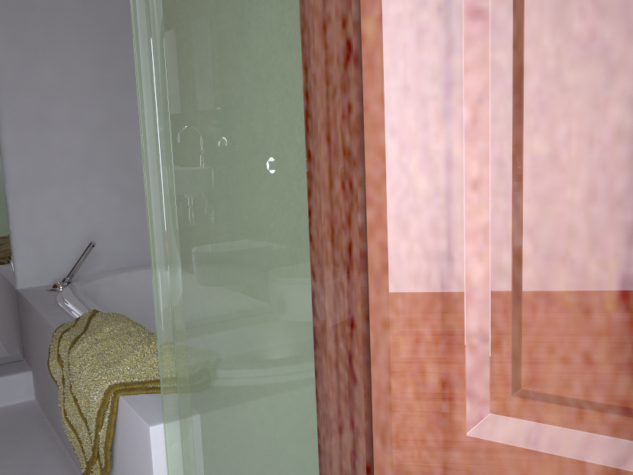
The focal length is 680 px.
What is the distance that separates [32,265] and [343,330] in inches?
105

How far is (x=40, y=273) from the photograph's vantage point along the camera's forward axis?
9.84 ft

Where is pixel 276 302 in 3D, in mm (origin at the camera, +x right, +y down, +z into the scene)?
(-62, 100, 1036)

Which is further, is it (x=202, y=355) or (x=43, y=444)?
(x=43, y=444)

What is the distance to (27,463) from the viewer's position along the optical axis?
2283mm

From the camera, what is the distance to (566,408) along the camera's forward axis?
0.51m

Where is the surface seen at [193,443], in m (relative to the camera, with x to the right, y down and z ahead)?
(-0.26, 0.43, 1.42)

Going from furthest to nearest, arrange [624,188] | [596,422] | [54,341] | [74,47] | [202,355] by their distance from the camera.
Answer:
[74,47] > [54,341] > [202,355] > [596,422] > [624,188]

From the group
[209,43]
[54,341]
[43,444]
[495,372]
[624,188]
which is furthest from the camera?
[43,444]

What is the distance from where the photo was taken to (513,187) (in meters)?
0.51

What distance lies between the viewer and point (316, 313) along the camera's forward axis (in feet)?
2.47

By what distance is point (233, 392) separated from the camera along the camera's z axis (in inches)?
47.8

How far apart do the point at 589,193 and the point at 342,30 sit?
0.26 metres

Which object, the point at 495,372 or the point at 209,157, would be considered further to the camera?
the point at 209,157

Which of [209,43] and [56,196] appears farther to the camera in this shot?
[56,196]

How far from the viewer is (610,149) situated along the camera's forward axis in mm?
464

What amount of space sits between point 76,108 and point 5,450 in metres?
1.48

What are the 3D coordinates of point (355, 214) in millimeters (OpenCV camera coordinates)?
(35, -21, 613)

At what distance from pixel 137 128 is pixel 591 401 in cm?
294

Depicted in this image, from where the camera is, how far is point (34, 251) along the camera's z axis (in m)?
2.98

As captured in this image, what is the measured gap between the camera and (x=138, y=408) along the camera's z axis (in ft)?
5.18

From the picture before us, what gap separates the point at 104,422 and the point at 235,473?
627 millimetres

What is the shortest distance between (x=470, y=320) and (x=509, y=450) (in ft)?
0.34
